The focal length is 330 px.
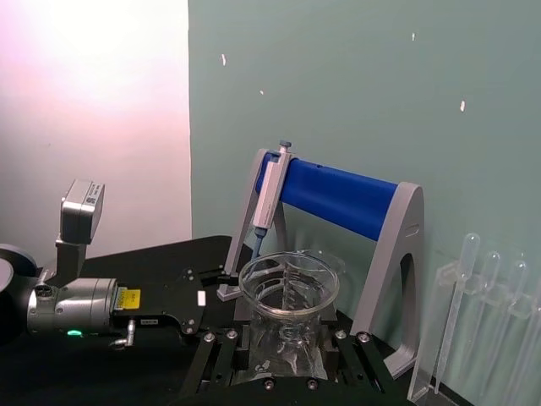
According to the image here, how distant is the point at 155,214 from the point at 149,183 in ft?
0.347

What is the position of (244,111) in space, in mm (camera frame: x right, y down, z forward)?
(-55, -214, 775)

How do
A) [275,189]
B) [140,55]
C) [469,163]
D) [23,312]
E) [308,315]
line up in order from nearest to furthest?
[308,315], [23,312], [469,163], [275,189], [140,55]

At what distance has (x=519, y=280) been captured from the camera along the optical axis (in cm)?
31.2

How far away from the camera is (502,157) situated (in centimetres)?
35.9

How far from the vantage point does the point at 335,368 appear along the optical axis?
137 mm

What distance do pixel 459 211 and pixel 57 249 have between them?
1.415 ft

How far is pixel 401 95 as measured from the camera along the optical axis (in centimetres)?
44.8

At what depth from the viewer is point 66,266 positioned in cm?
29.5

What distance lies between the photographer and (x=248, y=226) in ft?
1.925

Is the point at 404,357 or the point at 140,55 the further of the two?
the point at 140,55

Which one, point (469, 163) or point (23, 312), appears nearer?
point (23, 312)

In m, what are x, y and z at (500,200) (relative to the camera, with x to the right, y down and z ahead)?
(0.258, -0.003, 0.366)

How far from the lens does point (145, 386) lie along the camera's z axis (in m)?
0.409

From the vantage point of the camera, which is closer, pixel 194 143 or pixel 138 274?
pixel 138 274

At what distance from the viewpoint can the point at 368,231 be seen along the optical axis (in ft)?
1.282

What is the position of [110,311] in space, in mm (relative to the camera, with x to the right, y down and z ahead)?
(-163, 112, 340)

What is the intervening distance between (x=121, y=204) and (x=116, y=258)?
320 mm

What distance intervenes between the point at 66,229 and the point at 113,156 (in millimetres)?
757

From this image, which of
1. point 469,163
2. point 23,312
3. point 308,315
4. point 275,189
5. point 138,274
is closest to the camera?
point 308,315

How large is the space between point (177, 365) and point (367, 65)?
501mm

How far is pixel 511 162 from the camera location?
353 millimetres

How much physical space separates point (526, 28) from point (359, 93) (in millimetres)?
211
